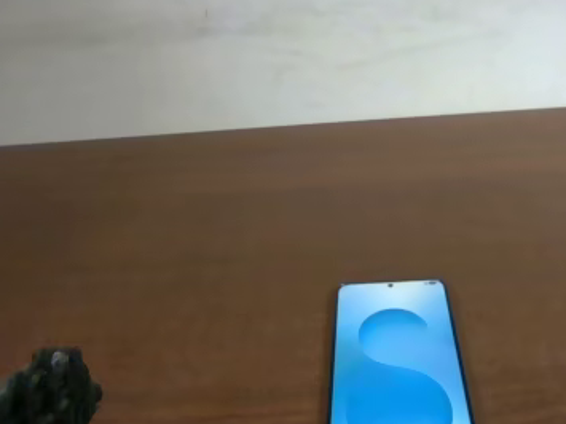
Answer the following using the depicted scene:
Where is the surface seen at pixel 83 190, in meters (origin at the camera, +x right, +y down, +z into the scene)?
(-0.202, -0.023, 0.557)

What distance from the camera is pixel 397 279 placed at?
1.219ft

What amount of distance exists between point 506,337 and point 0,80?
24.19 inches

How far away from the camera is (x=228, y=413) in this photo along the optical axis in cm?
29.9

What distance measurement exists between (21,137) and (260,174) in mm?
338

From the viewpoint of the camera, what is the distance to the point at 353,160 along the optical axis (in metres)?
0.53

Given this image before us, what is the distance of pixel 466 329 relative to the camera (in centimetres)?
32.2

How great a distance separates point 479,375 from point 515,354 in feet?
0.10

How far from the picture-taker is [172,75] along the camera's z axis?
23.97 inches

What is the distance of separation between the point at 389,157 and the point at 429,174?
0.06m

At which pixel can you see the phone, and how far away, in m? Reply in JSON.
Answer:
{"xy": [404, 391], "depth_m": 0.282}

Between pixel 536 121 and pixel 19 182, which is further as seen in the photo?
pixel 19 182

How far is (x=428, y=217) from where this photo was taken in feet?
1.41

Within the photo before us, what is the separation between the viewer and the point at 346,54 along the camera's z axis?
0.57 meters

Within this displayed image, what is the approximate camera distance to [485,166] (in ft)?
1.60

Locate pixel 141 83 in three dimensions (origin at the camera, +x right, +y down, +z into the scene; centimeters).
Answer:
(-16.3, -15.0, 61.8)

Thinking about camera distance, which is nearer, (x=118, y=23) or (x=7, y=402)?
(x=7, y=402)

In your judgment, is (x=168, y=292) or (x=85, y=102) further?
(x=85, y=102)
